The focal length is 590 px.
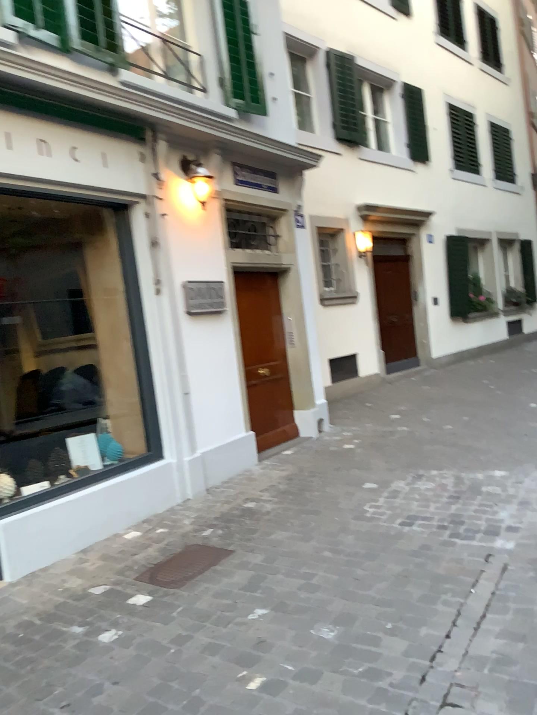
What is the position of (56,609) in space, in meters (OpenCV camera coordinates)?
(-1.10, 1.35, 3.10)

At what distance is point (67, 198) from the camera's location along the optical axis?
4.34m

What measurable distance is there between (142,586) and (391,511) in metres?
1.67

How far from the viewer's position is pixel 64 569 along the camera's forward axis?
3598 millimetres

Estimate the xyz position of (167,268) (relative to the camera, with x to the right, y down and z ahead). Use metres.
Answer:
(-0.80, -0.66, 4.79)

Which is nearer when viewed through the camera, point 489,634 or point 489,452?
point 489,634

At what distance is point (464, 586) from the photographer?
2.86 meters

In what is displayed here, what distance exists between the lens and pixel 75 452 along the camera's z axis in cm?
470

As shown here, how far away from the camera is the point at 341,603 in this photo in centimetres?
282

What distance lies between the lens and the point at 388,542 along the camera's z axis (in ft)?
11.4

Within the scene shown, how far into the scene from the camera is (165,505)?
4.54 m

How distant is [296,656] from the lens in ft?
8.01

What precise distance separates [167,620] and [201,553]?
75 cm

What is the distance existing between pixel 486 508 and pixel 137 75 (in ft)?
12.8

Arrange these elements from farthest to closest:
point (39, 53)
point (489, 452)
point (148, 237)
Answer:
point (489, 452)
point (148, 237)
point (39, 53)

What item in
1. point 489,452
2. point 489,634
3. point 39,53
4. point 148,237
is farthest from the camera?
point 489,452

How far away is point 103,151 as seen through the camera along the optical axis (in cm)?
428

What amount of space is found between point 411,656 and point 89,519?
7.99 ft

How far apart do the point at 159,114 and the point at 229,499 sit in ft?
9.67

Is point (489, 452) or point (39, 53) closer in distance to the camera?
point (39, 53)

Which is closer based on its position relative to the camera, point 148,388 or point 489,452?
point 148,388

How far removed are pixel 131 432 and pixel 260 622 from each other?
2.42 metres

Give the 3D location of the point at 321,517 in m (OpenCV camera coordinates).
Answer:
(0.36, 1.12, 3.98)
